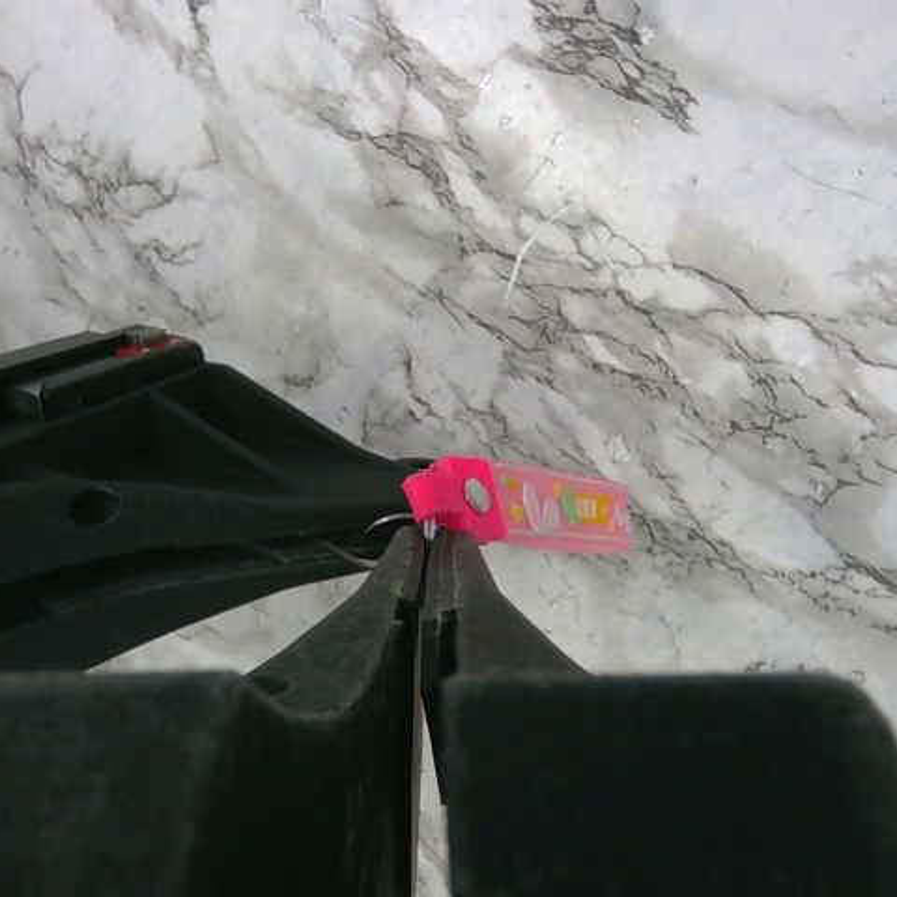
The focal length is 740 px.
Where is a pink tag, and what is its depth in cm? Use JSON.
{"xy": [544, 509], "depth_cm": 17.5}
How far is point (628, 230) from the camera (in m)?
0.268
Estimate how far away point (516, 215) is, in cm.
27.9
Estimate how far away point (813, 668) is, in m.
0.273
